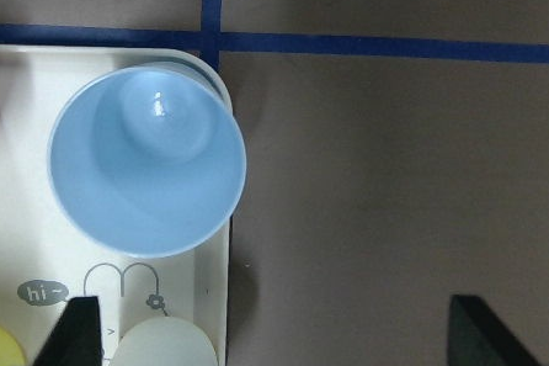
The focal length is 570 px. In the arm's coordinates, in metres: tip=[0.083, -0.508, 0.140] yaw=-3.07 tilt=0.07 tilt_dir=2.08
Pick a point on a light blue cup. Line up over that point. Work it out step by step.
Light blue cup: pixel (149, 155)
Where the gripper would land: (251, 157)
Error right in the image ~ -0.055 m
Error up in the image ~ 0.004 m
Image right, in the arm's axes = (cos(yaw), sin(yaw)) = (cos(-3.07), sin(-3.07)) = (-0.997, -0.072)
Image up, in the arm's axes = (-sin(yaw), cos(yaw)) = (0.072, -0.997)
Move = error right * image right + error up * image up = -0.055 * (-0.997, -0.072) + 0.004 * (0.072, -0.997) = (0.055, 0.000) m
New position = tip + move = (0.083, -0.508) + (0.055, 0.000) = (0.138, -0.508) m
Length of the move = sqrt(0.055**2 + 0.000**2) = 0.055 m
Already lined up (within 0.02 m)? 0.055 >= 0.02, so no
